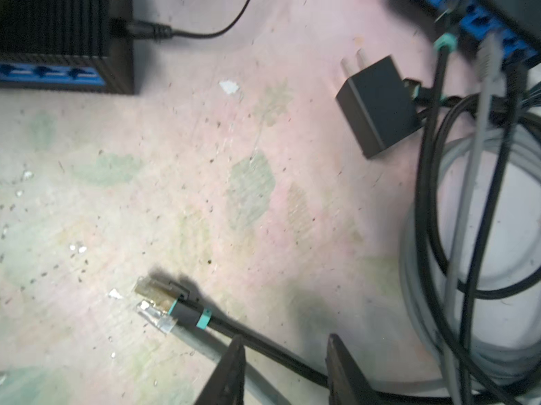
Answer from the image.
From the fingertips, the distance to the power adapter comes to 14.0 cm.
Ignoring sideways offset, the black-booted plug is ahead of the fingertips along the gripper's pointing direction by 3.1 cm.
Horizontally, the black-booted plug is offset from the gripper to the left.
